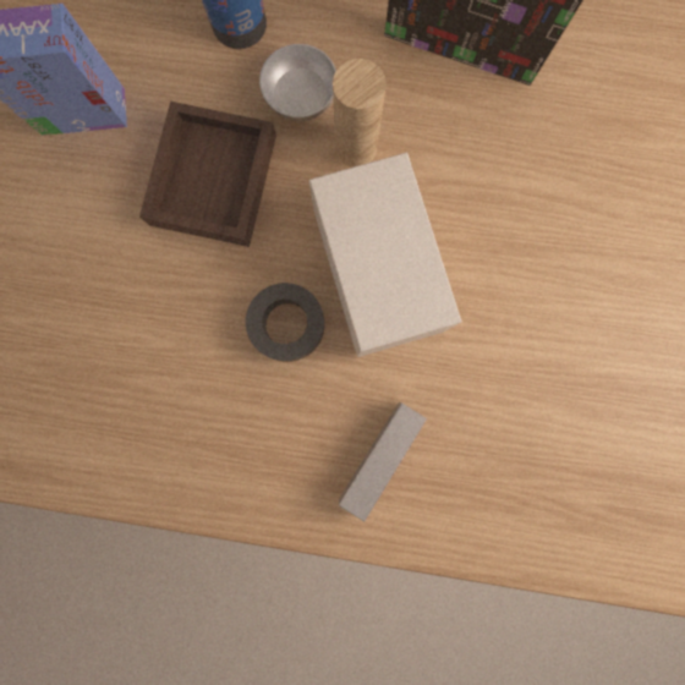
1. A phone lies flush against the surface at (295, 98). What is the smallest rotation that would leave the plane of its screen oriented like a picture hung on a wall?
90°
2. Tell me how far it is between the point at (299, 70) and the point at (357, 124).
11 cm
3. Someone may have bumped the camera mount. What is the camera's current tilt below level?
84°
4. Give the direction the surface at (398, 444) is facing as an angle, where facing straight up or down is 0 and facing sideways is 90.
0°
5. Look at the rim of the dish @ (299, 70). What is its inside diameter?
6 cm
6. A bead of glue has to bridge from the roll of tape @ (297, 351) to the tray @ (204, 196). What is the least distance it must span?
4 cm
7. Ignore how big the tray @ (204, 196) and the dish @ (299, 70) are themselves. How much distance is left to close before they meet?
1 cm
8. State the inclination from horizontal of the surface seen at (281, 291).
0°
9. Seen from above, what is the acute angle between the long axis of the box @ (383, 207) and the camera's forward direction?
17°
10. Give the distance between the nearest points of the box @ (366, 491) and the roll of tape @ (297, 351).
7 cm
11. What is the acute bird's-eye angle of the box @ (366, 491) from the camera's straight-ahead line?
32°
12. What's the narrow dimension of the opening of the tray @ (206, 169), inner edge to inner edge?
6 cm
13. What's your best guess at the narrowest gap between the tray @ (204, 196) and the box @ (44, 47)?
4 cm
